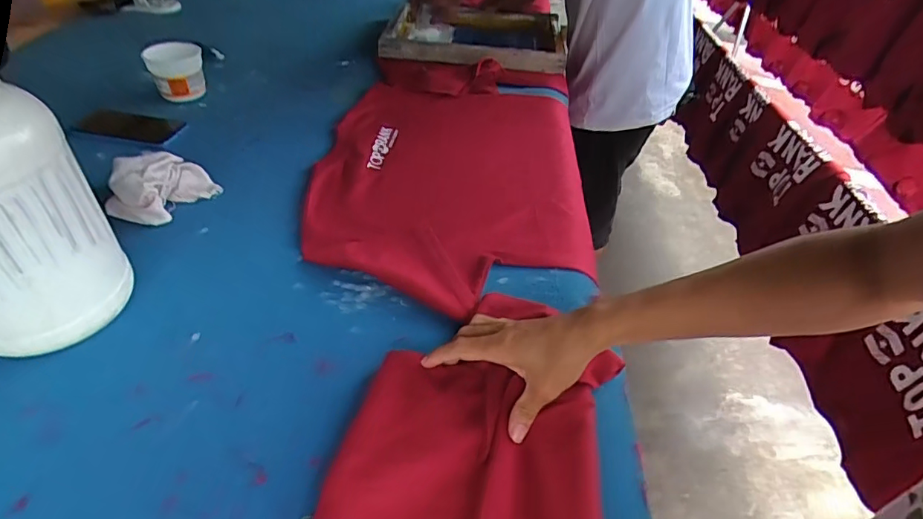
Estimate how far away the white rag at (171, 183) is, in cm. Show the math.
Edge pixels: (109, 188), (222, 188)
Physical size: about 15.3 cm
Apparent size = 222 - 109 = 113 px
Focal length: about 510 px
Depth = focal length * physical size / apparent size = 510 * 15.3 / 113 = 69.1 cm
